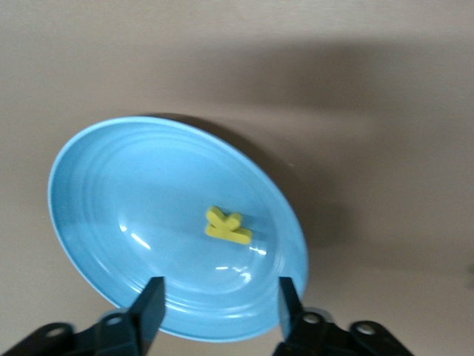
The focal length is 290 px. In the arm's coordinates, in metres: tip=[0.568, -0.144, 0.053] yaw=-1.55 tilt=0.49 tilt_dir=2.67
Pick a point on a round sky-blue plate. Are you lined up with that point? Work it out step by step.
Round sky-blue plate: at (96, 200)
Going straight down, the gripper lands at: (239, 239)
Error right in the picture ≈ -0.116 m
Error up in the picture ≈ 0.013 m
Picture right, in the arm's axes = (cos(yaw), sin(yaw)) = (cos(-1.55), sin(-1.55)) = (0.021, -1.000)
Picture up, in the arm's axes = (-sin(yaw), cos(yaw)) = (1.000, 0.021)
Move = error right * picture right + error up * picture up = -0.116 * (0.021, -1.000) + 0.013 * (1.000, 0.021) = (0.011, 0.116) m
New position = tip + move = (0.568, -0.144) + (0.011, 0.116) = (0.579, -0.028) m
Length of the move = sqrt(0.011^2 + 0.116^2) = 0.117 m
Lined up (within 0.02 m)? 0.117 >= 0.02, so no
